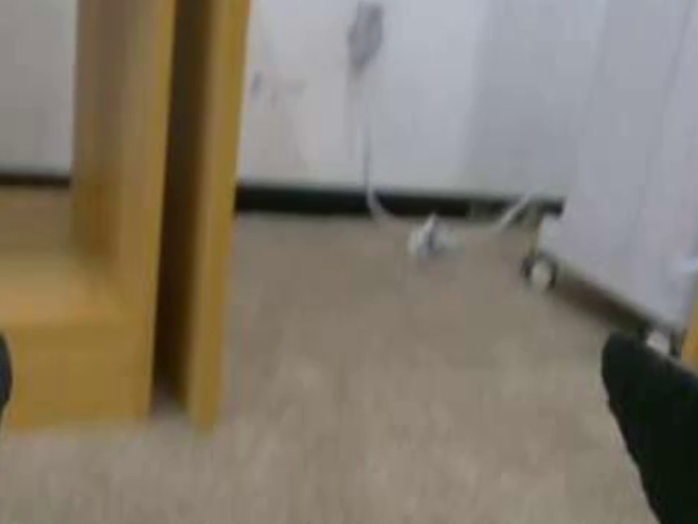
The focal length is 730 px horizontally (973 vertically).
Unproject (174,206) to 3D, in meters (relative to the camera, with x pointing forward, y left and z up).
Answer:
(0.767, 0.188, 0.045)

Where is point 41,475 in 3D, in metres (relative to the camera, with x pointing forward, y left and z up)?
(0.627, 0.284, -0.146)

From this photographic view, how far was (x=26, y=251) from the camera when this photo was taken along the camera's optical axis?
0.822 meters

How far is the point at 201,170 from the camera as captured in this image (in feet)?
2.350

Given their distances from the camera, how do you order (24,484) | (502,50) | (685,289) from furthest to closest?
(502,50) > (685,289) > (24,484)

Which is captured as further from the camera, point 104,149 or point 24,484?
point 104,149

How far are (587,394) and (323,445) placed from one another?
449mm

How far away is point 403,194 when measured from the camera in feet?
5.528

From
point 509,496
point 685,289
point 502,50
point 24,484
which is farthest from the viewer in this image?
point 502,50

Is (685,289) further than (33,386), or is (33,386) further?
(685,289)

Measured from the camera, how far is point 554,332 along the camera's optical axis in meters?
1.245

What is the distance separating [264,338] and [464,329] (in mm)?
351

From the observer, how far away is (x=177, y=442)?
725mm

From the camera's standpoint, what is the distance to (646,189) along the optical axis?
126.1 cm

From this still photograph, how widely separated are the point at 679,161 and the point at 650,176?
0.050 m

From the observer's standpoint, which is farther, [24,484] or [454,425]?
[454,425]

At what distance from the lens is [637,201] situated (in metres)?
1.272

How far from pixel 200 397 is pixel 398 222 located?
0.932 meters

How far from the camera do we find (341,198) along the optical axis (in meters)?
1.591

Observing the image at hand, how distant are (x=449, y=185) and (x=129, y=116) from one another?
1.113 meters

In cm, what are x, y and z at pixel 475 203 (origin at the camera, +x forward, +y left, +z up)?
(180.1, -29.1, 10.2)

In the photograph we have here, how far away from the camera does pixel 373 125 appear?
1.600 m
